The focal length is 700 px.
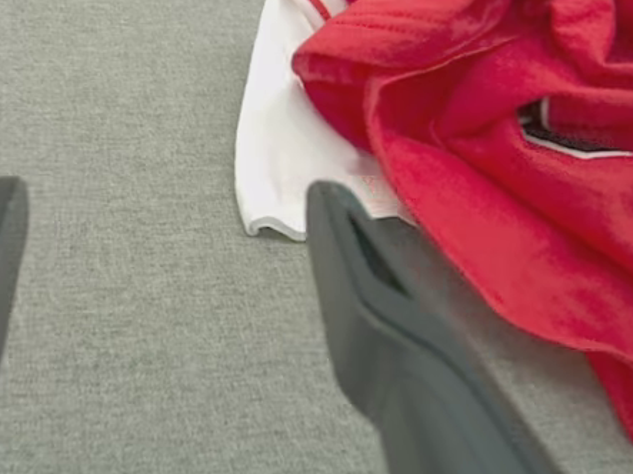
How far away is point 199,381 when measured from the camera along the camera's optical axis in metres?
0.199

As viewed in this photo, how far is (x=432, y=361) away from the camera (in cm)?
7.9

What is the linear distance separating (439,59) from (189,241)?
0.103m

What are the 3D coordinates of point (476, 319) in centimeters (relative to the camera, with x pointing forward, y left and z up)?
(24.5, -4.9, -2.5)

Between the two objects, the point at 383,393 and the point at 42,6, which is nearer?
the point at 383,393

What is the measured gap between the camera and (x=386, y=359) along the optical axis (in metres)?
0.082

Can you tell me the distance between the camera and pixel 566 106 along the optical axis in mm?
250

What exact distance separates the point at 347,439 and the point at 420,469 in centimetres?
13.4

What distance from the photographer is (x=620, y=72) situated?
9.45 inches

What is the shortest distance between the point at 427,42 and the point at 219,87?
97 millimetres

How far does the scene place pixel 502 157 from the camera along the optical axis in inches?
9.99

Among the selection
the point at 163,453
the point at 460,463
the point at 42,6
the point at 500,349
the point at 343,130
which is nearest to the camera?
the point at 460,463

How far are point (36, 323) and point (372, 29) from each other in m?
0.143

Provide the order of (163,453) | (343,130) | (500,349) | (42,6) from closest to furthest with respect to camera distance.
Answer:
(163,453), (500,349), (343,130), (42,6)

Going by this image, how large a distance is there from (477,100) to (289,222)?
0.077 m

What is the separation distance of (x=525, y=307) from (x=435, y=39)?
0.088 m

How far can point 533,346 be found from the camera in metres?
0.245

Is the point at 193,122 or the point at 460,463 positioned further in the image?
the point at 193,122

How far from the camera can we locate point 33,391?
7.10 inches

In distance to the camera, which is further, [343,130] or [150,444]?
[343,130]

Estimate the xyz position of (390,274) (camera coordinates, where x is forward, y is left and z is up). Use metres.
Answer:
(0.091, -0.009, -0.004)

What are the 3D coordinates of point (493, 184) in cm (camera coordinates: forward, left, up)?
(26.1, -6.0, 1.9)

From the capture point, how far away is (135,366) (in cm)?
19.5
